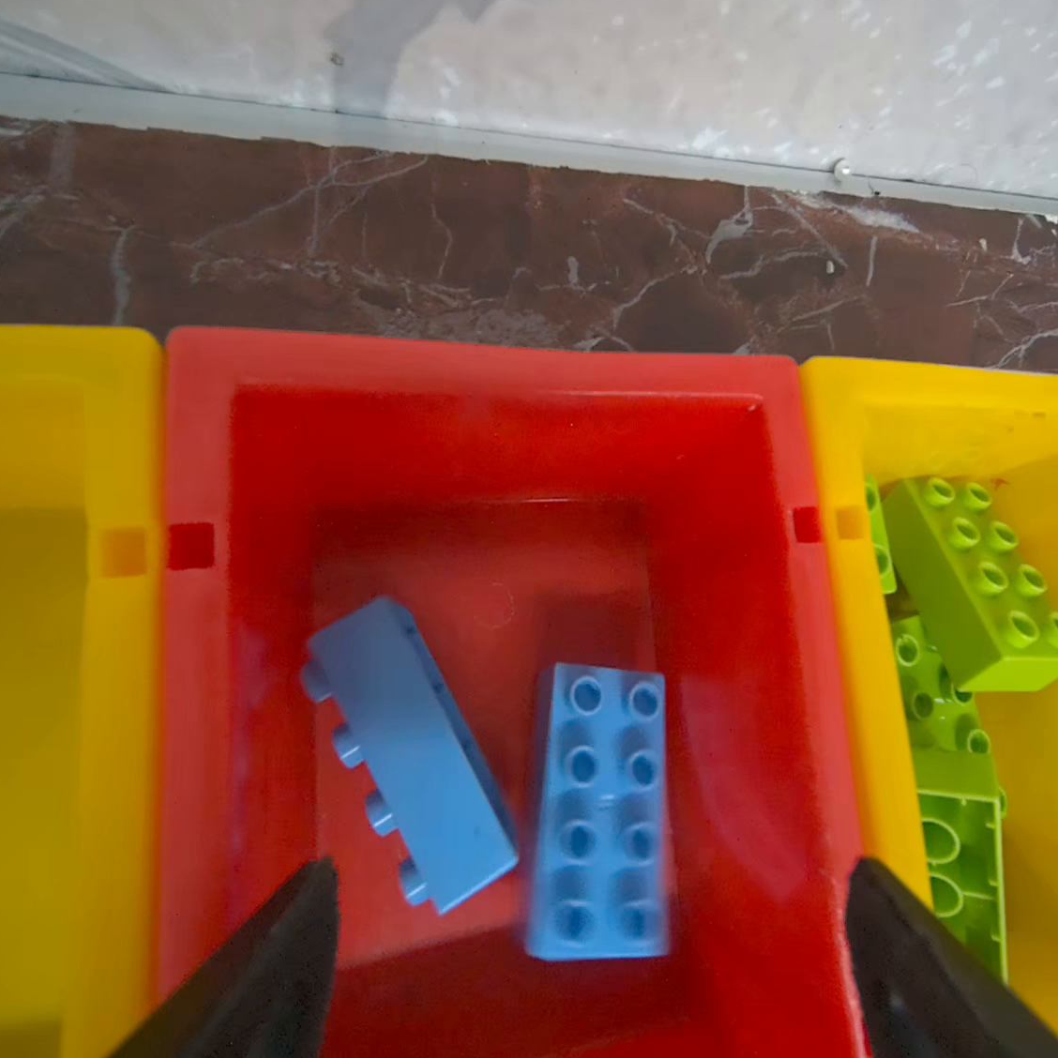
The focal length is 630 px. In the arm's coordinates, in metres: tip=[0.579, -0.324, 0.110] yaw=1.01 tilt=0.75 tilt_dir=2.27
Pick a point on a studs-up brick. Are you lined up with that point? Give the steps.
Studs-up brick: pixel (602, 806)
Spot straight below the gripper: (527, 828)
Gap right in the image ≈ 0.019 m
Gap up in the image ≈ 0.004 m
Image right, in the arm's axes = (cos(yaw), sin(yaw)) = (cos(1.01), sin(1.01)) = (0.532, 0.847)
Image up, in the arm's axes = (-sin(yaw), cos(yaw)) = (-0.847, 0.532)
Move = gap right * image right + gap up * image up = 0.019 * (0.532, 0.847) + 0.004 * (-0.847, 0.532) = (0.007, 0.018) m
Goal = tip + move = (0.579, -0.324) + (0.007, 0.018) = (0.586, -0.306) m
Length of the move = sqrt(0.007^2 + 0.018^2) = 0.019 m
Lined up (within 0.02 m)? 0.019 < 0.02, so yes
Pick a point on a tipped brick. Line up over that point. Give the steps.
Tipped brick: pixel (414, 750)
Spot straight below the gripper: (527, 828)
Gap right in the image ≈ -0.026 m
Gap up in the image ≈ 0.017 m
Image right, in the arm's axes = (cos(yaw), sin(yaw)) = (cos(1.01), sin(1.01)) = (0.532, 0.847)
Image up, in the arm's axes = (-sin(yaw), cos(yaw)) = (-0.847, 0.532)
Move = gap right * image right + gap up * image up = -0.026 * (0.532, 0.847) + 0.017 * (-0.847, 0.532) = (-0.028, -0.013) m
Goal = tip + move = (0.579, -0.324) + (-0.028, -0.013) = (0.551, -0.337) m
Length of the move = sqrt((-0.028)^2 + (-0.013)^2) = 0.031 m
Already lined up (within 0.02 m)? 0.031 >= 0.02, so no
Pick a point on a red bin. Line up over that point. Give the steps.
Red bin: pixel (473, 369)
Spot straight below the gripper: (527, 828)
Gap right in the image ≈ -0.020 m
Gap up in the image ≈ 0.082 m
Image right, in the arm's axes = (cos(yaw), sin(yaw)) = (cos(1.01), sin(1.01)) = (0.532, 0.847)
Image up, in the arm's axes = (-sin(yaw), cos(yaw)) = (-0.847, 0.532)
Move = gap right * image right + gap up * image up = -0.020 * (0.532, 0.847) + 0.082 * (-0.847, 0.532) = (-0.080, 0.027) m
Goal = tip + move = (0.579, -0.324) + (-0.080, 0.027) = (0.499, -0.297) m
Length of the move = sqrt((-0.080)^2 + 0.027^2) = 0.084 m
Already lined up (within 0.02 m)? 0.084 >= 0.02, so no
